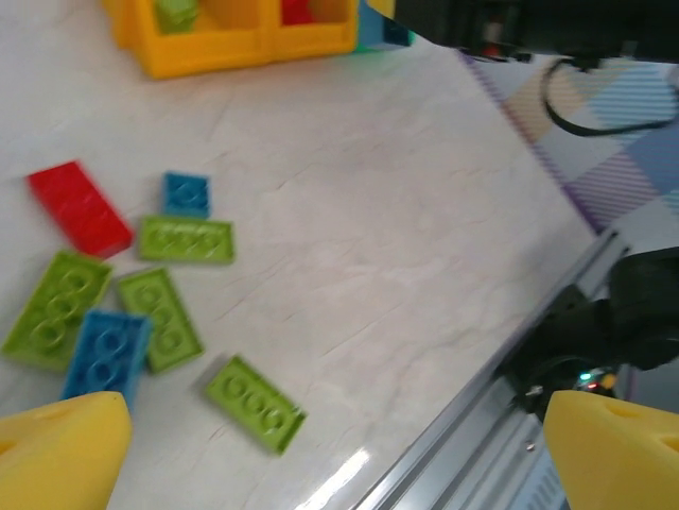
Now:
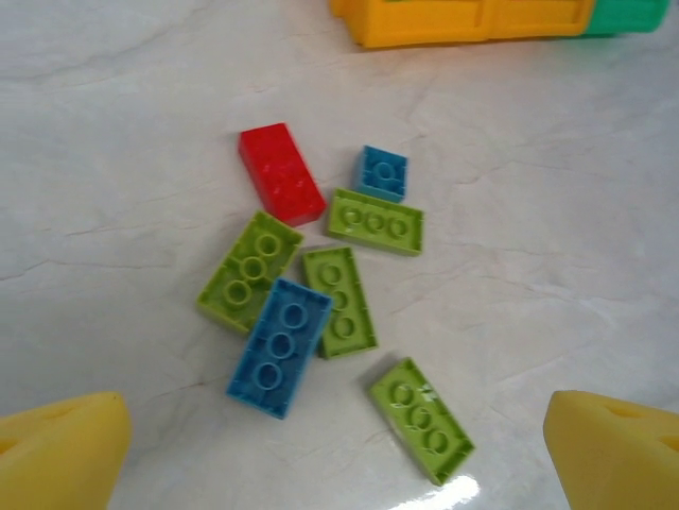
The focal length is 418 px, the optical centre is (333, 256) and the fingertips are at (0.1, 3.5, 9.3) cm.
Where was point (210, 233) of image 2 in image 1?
[11, 281]
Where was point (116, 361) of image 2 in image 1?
out of view
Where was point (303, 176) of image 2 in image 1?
[105, 209]
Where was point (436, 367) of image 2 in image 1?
[265, 355]
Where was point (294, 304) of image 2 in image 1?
[108, 332]
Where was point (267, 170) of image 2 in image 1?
[65, 209]
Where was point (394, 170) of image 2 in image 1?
[198, 190]
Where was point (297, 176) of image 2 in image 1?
[98, 210]
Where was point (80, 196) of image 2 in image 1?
out of view
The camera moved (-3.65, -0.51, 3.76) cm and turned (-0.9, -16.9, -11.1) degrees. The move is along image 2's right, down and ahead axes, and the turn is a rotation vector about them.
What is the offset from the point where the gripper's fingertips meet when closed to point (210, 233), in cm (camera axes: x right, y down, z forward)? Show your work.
In image 1: (11, 281)
Lens distortion: small, but the parallax is too slight for a reliable depth
Estimated depth ≈ 24.6 cm
Right of the camera = (x - centre x) × depth / focal length = (210 - 333) × 24.6 / 418 = -7.2 cm
Down from the camera = (y - centre y) × depth / focal length = (233 - 256) × 24.6 / 418 = -1.4 cm
From the fingertips = (right, down, depth) - fingertips = (-7.2, -1.4, 24.6) - (0.1, 3.5, 9.3) = (-7.3, -4.9, 15.3) cm
Between the fingers? no
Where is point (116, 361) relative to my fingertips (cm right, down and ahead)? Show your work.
In image 1: out of view, so can't triangulate
Estimated depth ≈ 20.8 cm
Right of the camera = (x - centre x) × depth / focal length = (116 - 333) × 20.8 / 418 = -10.8 cm
Down from the camera = (y - centre y) × depth / focal length = (361 - 256) × 20.8 / 418 = 5.2 cm
From the fingertips = (right, down, depth) - fingertips = (-10.8, 5.2, 20.8) - (0.1, 3.5, 9.3) = (-10.9, 1.7, 11.5) cm
Between the fingers? no
